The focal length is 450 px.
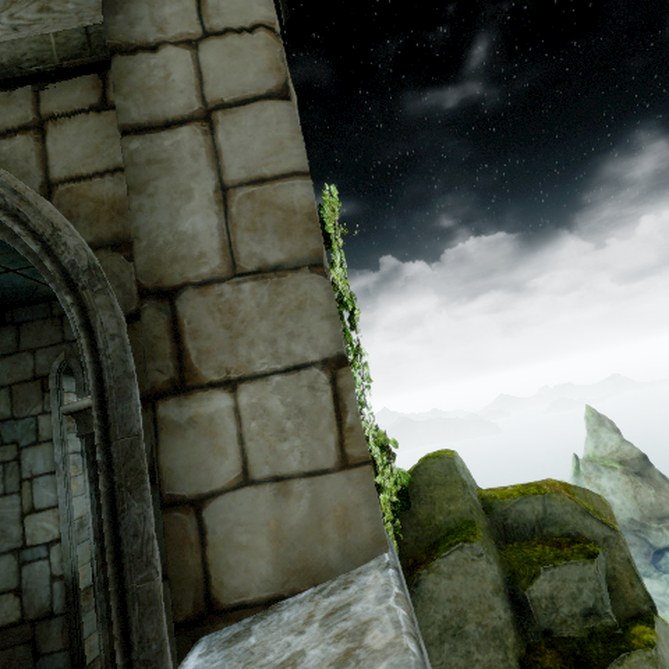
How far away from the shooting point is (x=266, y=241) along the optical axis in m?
1.65

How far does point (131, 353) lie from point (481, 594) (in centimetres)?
358

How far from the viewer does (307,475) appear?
1.51 meters

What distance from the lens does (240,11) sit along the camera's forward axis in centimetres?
181

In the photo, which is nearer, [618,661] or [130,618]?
[130,618]

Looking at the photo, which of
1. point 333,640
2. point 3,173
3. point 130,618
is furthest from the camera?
point 3,173

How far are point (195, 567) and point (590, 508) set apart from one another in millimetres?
4388

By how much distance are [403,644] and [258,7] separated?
2221 millimetres

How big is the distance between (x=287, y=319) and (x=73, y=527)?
193 inches

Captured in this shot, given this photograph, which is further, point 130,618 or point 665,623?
point 665,623

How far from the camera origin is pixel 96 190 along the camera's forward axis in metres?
2.11

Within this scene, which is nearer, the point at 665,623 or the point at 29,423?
the point at 665,623

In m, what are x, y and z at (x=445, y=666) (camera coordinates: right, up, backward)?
(0.92, -2.72, -3.76)

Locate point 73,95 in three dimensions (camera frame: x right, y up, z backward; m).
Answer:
(-1.29, 1.19, -2.20)

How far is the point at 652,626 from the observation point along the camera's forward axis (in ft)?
12.0

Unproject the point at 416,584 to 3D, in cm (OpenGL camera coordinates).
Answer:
(72, -219, -401)

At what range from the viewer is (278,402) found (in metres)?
1.55

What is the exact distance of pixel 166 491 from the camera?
5.00 ft

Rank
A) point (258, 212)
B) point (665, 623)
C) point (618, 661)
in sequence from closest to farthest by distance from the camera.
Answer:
point (258, 212) → point (618, 661) → point (665, 623)

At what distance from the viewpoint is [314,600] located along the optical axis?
4.40 feet

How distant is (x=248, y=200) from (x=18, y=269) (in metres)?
3.94

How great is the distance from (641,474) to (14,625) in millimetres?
76497

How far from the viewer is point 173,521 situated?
1.51 metres
